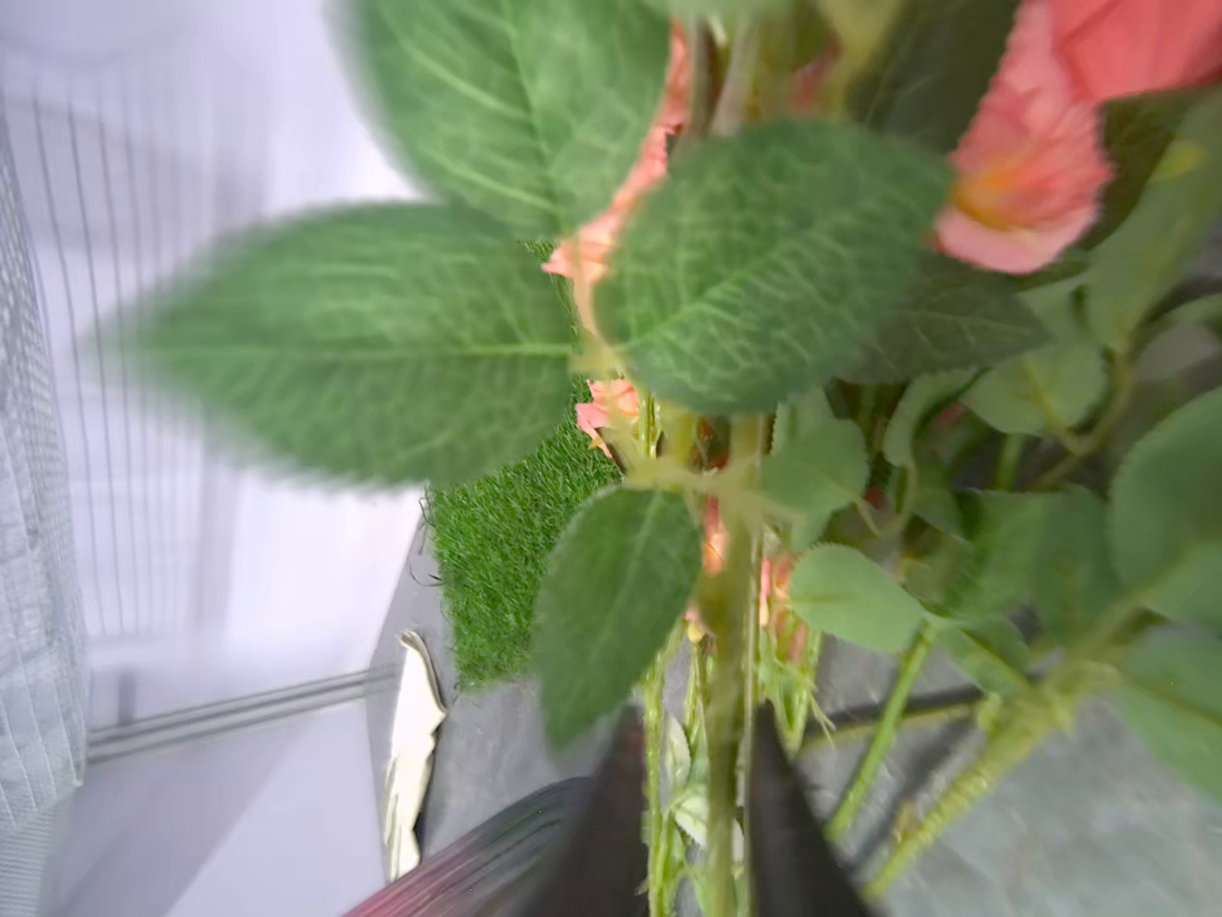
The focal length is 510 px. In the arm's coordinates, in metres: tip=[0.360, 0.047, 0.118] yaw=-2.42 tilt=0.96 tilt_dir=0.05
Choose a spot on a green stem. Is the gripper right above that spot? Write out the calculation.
Green stem: pixel (720, 635)
Where the gripper would land: (938, 637)
Error right in the image ≈ 0.000 m
Error up in the image ≈ 0.016 m
Image right, in the arm's axes = (cos(yaw), sin(yaw)) = (cos(-2.42), sin(-2.42)) = (-0.751, -0.661)
Image up, in the arm's axes = (-sin(yaw), cos(yaw)) = (0.661, -0.751)
Move = error right × image right + error up × image up = 0.000 × (-0.751, -0.661) + 0.016 × (0.661, -0.751) = (0.011, -0.012) m
New position = tip + move = (0.360, 0.047) + (0.011, -0.012) = (0.371, 0.035) m
Length of the move = √(0.011² + (-0.012)²) = 0.016 m
Lined up (within 0.02 m)? 0.016 < 0.02, so yes
